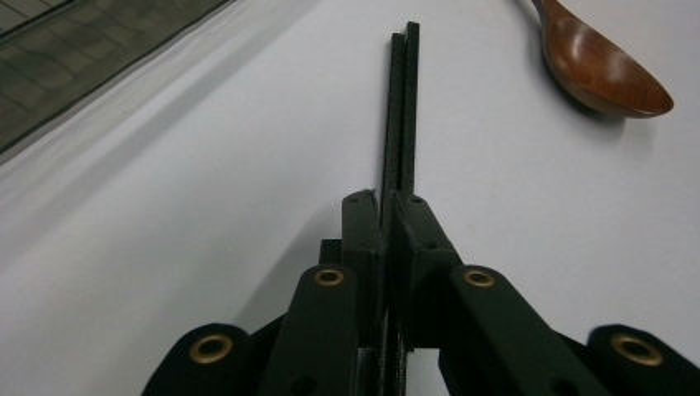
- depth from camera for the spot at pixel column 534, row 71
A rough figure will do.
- Close to 17 centimetres.
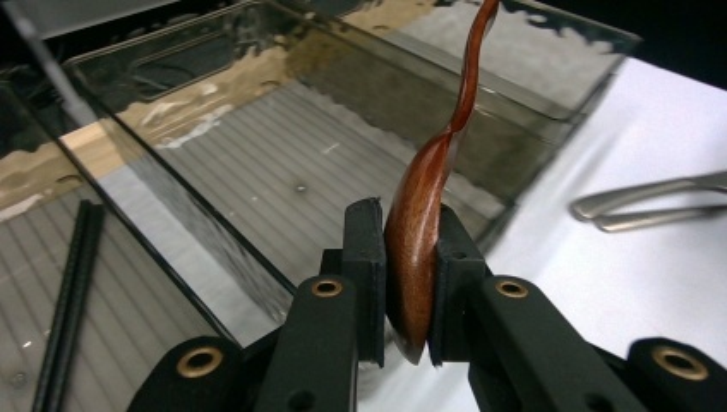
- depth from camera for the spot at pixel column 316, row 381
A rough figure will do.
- Close to 5 centimetres.
